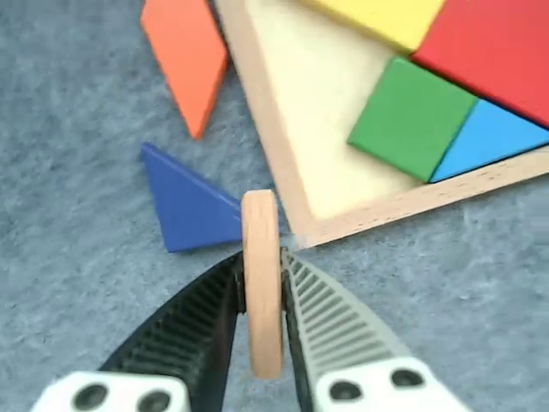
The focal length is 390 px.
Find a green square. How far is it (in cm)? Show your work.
Pixel: (413, 116)
Endpoints: (389, 162), (435, 75)
Size in the image = √((435 - 389)² + (162 - 75)²) = 98 px
Real size ≈ 3.5 cm
Distance from the camera = focal length · real size / size in the image = 390 · 3.5 / 98 = 13.9 cm
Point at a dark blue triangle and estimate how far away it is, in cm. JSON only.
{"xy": [199, 215], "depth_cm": 16.2}
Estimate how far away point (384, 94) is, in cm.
14.5
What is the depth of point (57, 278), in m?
0.18
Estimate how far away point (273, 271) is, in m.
0.11
